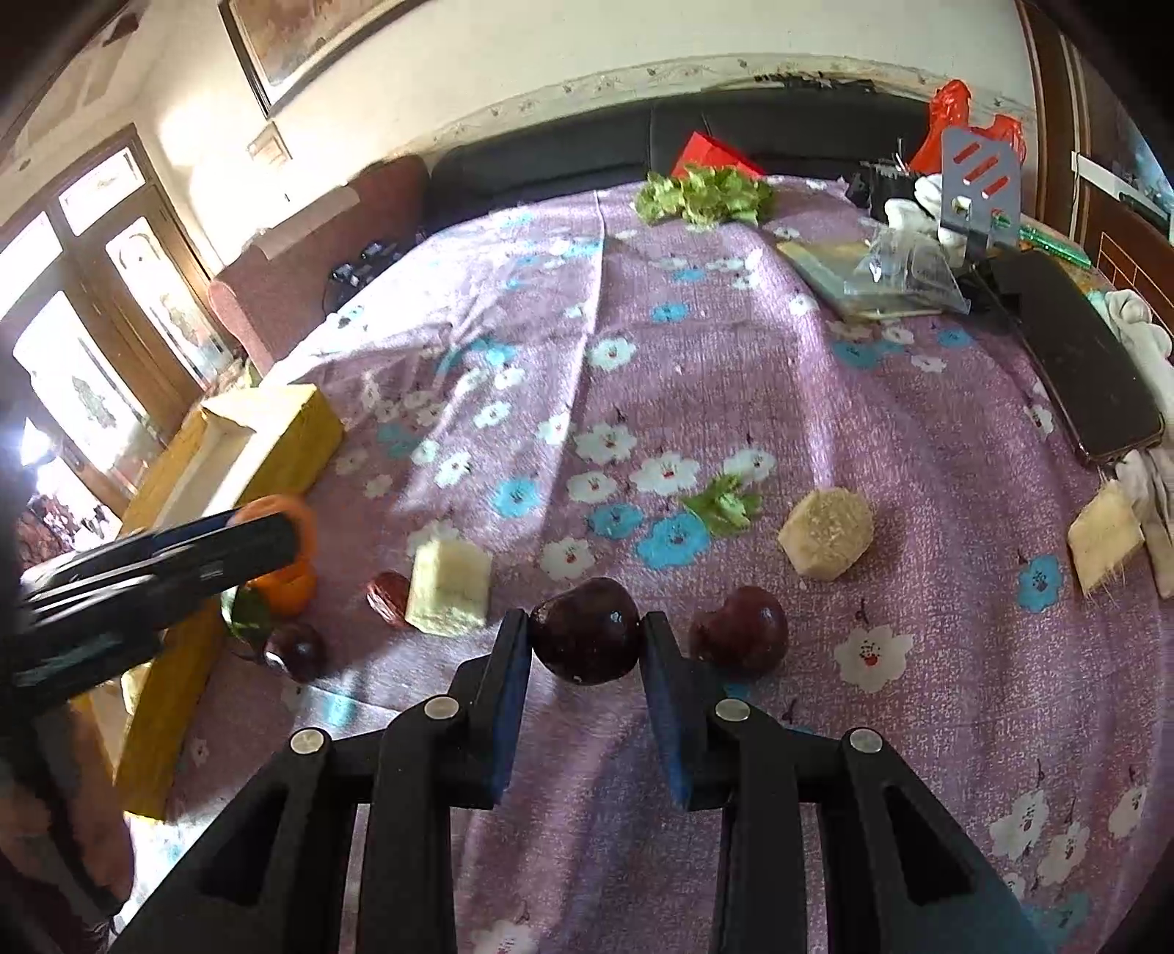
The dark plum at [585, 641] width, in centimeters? Somewhere near 2.7 cm.
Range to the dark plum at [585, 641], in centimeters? About 10.5 cm from the camera.
